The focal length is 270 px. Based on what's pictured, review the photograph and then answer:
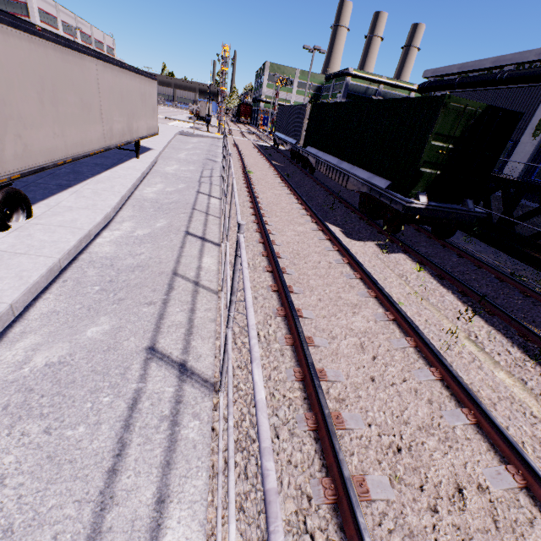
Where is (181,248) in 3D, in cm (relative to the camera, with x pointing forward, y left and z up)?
(638, 210, 51)

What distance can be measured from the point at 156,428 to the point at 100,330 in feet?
5.91

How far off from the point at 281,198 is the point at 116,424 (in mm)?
10065

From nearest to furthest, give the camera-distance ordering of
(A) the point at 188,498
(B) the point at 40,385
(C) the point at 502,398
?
(A) the point at 188,498, (B) the point at 40,385, (C) the point at 502,398

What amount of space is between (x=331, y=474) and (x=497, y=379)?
348 centimetres

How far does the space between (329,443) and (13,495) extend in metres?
2.74

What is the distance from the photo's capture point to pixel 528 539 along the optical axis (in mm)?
2408

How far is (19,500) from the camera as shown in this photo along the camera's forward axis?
2189 millimetres

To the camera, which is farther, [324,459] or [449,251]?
[449,251]

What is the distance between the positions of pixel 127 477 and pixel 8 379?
1.99 meters

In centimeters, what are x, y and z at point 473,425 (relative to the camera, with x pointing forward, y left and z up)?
(332, -250, -191)

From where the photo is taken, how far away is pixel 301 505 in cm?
234

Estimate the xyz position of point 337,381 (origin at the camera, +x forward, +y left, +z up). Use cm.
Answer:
(356, -89, -146)

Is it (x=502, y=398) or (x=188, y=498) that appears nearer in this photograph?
(x=188, y=498)

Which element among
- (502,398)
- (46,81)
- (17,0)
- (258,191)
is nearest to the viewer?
(502,398)

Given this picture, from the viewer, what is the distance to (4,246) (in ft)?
16.4

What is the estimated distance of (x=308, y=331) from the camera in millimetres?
4320

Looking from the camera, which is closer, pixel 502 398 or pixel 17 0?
pixel 502 398

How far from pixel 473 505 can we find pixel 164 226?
312 inches

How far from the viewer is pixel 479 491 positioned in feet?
8.83

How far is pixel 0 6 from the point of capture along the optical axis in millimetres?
45438

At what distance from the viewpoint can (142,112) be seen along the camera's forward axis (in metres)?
12.9

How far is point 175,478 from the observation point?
8.18ft
